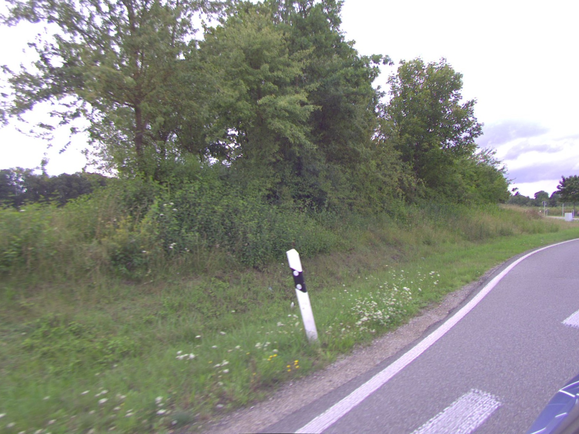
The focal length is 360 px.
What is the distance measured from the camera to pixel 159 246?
627 centimetres

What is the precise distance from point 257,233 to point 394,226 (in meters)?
9.06

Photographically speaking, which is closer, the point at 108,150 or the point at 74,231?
the point at 74,231

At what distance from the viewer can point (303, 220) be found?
1123 centimetres

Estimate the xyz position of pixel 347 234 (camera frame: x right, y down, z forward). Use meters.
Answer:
(1.91, 0.55, 11.90)

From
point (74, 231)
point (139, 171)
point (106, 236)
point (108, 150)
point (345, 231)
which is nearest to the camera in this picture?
point (106, 236)

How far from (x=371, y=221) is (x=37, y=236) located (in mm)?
11524

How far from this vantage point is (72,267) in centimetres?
522

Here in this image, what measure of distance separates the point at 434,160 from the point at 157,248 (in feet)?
66.4

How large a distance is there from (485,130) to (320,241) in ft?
50.6

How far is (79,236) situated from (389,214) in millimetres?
12756

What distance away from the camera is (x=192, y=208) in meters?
7.73

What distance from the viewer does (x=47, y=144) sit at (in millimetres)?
7848

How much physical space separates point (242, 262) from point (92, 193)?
10.9 ft

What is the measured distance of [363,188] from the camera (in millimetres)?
15792

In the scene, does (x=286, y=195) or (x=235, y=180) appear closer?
(x=235, y=180)

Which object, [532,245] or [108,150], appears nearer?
[108,150]

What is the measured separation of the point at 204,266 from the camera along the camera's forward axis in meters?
6.74

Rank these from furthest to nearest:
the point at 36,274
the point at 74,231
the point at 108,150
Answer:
the point at 108,150
the point at 74,231
the point at 36,274

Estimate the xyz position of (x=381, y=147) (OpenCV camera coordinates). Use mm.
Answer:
(4523, -3317, 17739)

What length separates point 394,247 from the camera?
43.7 ft

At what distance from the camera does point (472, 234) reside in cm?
1923

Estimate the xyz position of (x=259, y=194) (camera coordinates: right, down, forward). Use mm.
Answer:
(-818, -592, 9614)
